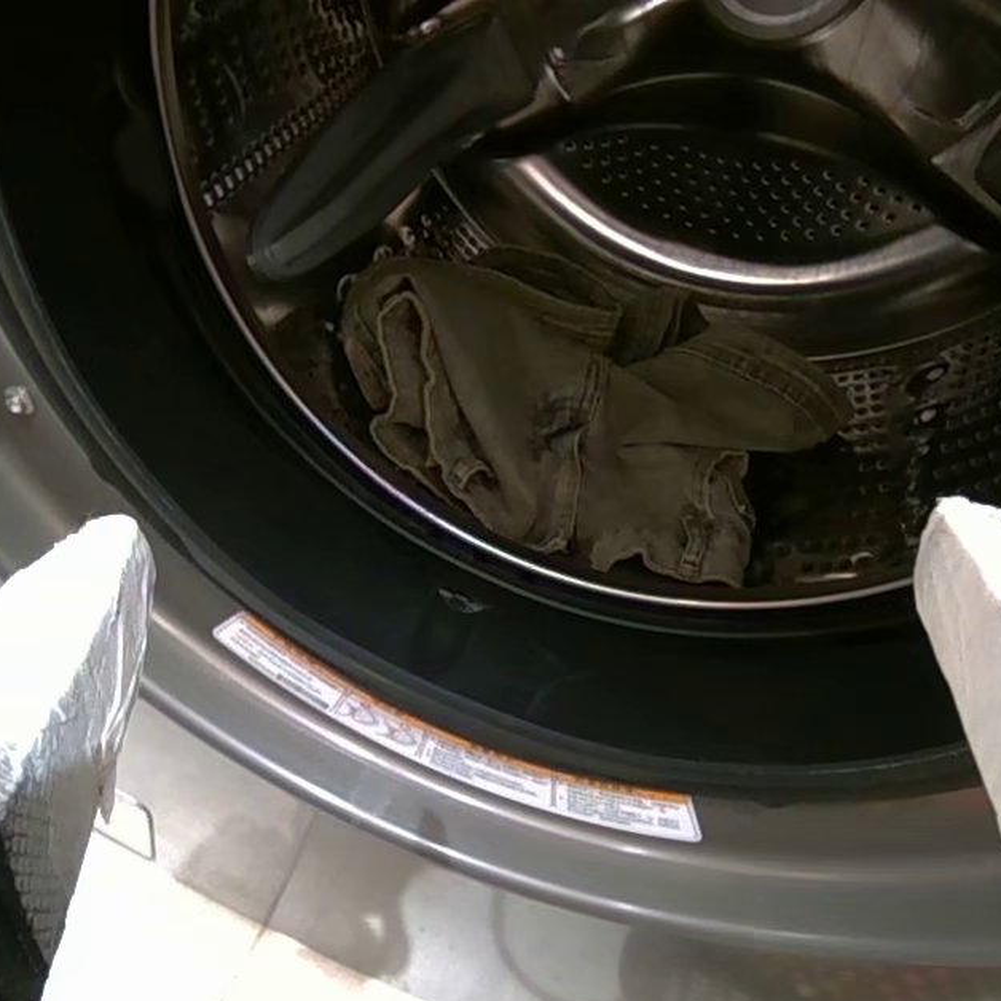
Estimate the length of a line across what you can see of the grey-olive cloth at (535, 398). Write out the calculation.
True size ≈ 24.7 cm
Endpoints: (341, 339), (747, 463)
Size in pixels = √((747 - 341)² + (463 - 339)²) = 425 px
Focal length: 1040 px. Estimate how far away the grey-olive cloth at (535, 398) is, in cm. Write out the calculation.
Depth = focal length · true size / size in pixels = 1040 · 24.7 / 425 = 60.4 cm
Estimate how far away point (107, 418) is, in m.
0.372
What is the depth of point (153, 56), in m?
0.355
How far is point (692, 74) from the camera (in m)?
0.709
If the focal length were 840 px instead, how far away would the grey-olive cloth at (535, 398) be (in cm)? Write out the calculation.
Depth = focal length · true size / size in pixels = 840 · 24.7 / 425 = 48.8 cm
